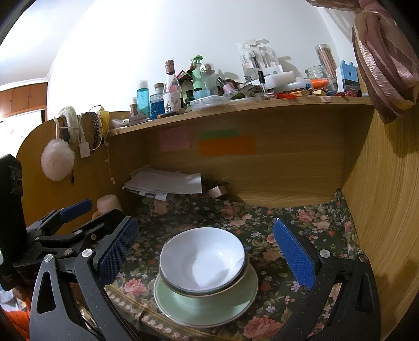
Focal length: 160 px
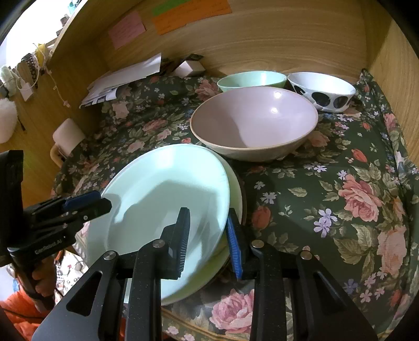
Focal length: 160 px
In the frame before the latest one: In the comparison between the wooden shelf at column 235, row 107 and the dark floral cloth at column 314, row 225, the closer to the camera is the wooden shelf.
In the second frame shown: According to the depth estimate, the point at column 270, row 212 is 0.140 meters from the camera.
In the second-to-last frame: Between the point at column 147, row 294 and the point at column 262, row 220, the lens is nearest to the point at column 147, row 294.
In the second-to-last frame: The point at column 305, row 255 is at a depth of 0.065 meters.
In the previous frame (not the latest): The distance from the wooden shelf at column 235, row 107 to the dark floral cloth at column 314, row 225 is 0.408 meters.
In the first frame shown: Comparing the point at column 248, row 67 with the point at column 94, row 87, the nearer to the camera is the point at column 248, row 67.
